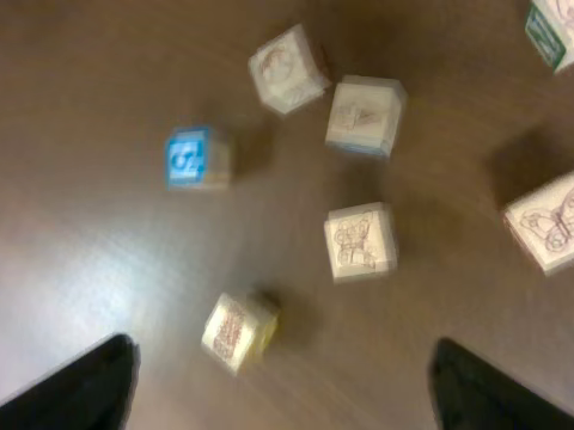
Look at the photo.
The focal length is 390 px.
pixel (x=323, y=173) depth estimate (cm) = 24
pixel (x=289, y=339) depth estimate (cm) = 25
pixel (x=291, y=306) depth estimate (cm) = 25
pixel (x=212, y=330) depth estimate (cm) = 24
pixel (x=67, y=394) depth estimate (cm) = 7
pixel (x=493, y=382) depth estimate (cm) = 7
